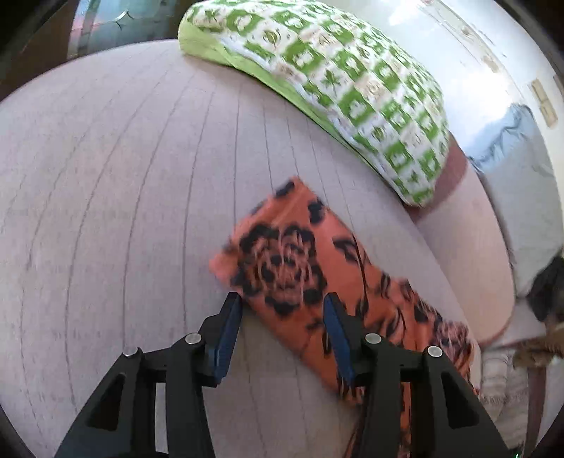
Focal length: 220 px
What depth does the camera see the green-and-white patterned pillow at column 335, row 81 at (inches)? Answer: Estimated at 8.8 inches.
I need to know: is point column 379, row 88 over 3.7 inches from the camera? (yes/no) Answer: Yes
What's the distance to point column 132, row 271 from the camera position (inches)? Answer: The camera is 3.6 inches from point column 132, row 271.
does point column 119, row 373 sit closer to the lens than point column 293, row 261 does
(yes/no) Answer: Yes
